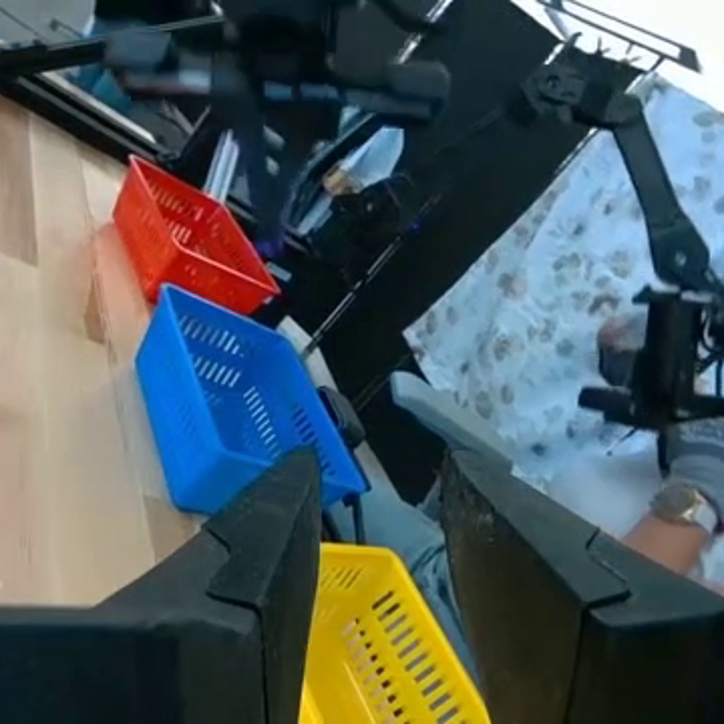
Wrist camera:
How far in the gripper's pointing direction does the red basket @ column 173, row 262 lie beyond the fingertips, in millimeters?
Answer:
405 millimeters.
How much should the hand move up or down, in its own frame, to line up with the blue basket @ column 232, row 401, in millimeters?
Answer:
132 millimeters down.
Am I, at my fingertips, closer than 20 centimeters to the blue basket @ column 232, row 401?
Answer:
No.
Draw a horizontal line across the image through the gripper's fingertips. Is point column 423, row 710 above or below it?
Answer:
Below.
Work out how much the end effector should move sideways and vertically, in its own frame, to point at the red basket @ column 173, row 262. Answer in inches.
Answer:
5.2 inches to the left, 1.6 inches down.
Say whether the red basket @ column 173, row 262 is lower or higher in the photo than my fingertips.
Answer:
Higher.
